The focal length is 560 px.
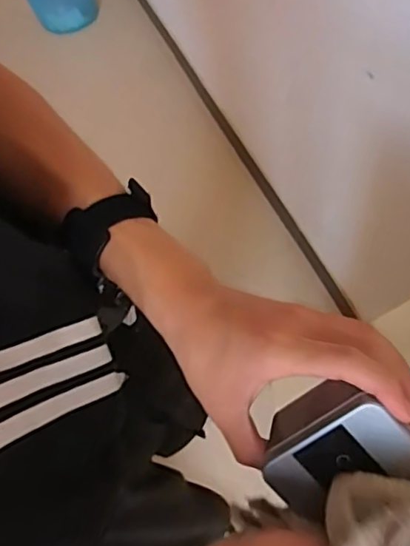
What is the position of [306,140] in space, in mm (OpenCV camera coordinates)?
(265, -349, 1398)

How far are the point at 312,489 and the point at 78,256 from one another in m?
0.20

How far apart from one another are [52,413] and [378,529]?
19.1cm

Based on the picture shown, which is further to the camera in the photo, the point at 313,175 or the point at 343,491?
the point at 313,175

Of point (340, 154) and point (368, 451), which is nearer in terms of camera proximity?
point (368, 451)

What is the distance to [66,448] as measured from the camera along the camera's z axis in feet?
1.17

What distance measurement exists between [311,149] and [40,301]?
45.88 inches

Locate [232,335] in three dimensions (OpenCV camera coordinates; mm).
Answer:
(18, 33, 340)

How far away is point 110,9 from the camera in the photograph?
232.6 cm

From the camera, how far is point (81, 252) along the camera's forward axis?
14.99 inches

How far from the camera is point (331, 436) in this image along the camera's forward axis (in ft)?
1.05

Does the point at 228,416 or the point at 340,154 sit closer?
the point at 228,416

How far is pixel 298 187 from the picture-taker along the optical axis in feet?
5.16

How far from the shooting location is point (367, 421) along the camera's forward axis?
0.31 m

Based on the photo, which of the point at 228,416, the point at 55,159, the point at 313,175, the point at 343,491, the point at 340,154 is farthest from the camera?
the point at 313,175

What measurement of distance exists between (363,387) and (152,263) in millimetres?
153

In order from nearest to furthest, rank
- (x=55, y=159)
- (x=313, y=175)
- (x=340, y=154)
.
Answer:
(x=55, y=159), (x=340, y=154), (x=313, y=175)

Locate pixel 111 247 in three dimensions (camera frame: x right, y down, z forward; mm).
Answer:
(-57, -20, 378)

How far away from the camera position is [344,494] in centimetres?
31.1

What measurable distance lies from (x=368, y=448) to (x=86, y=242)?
0.700ft

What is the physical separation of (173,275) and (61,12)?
1905 mm

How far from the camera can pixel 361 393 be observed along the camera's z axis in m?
0.31

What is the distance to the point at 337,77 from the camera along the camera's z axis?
3.662 feet
